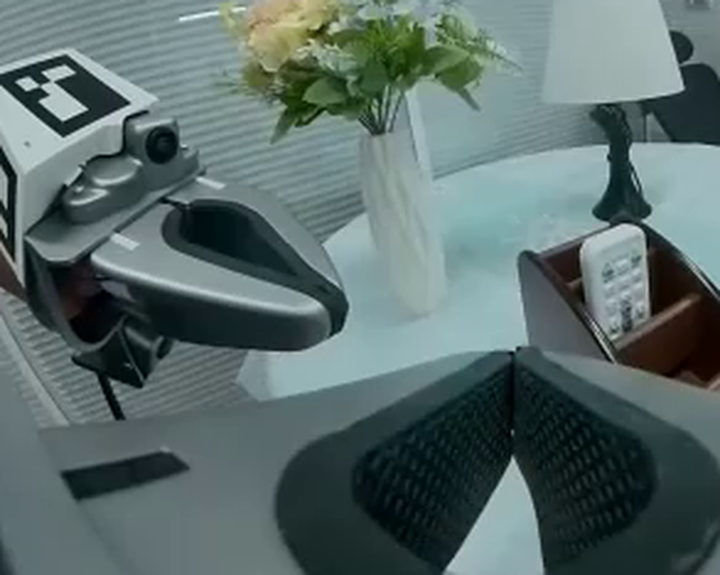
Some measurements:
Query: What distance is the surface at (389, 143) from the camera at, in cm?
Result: approximately 36.1 centimeters
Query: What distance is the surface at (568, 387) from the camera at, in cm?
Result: approximately 8.4 centimeters
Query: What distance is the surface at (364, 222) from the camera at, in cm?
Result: approximately 79.3 centimeters
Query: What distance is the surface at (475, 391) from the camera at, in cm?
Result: approximately 9.9 centimeters
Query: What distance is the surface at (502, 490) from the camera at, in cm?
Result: approximately 24.6 centimeters
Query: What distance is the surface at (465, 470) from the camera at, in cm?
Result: approximately 9.9 centimeters
